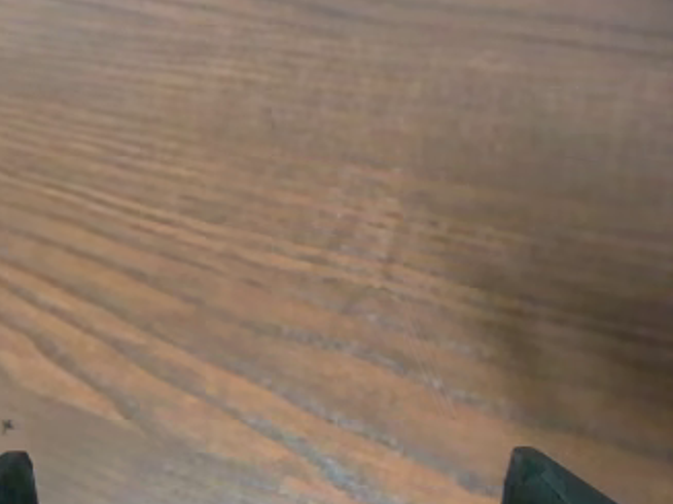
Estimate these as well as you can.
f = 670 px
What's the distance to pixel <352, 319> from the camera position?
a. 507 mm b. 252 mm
b
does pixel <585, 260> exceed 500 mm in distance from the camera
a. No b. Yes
a
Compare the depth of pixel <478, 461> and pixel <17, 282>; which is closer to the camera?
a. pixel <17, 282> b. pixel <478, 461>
b
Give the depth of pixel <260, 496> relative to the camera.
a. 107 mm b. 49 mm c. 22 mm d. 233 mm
d
